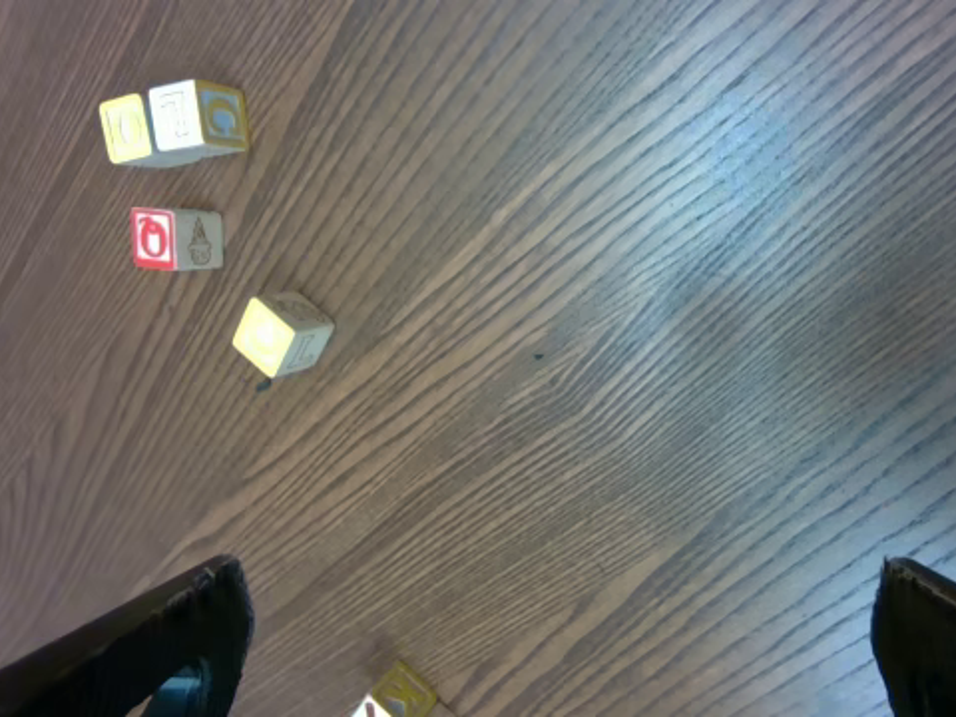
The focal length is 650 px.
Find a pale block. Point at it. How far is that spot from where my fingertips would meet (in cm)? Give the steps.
Where the fingertips would meet: pixel (556, 593), depth ≈ 9.5 cm
Pale block: pixel (198, 108), depth ≈ 30.4 cm
Forward = object depth − fingertip depth = 30.4 − 9.5 = 20.9 cm
Right of the fingertips ≈ -17.0 cm
Down from the fingertips ≈ -15.2 cm
Distance = √(forward² + right² + down²) = √(20.9² + (-17.0)² + (-15.2)²) = 30.9 cm
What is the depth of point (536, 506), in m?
0.31
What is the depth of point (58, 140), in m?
0.38
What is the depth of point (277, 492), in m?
0.37
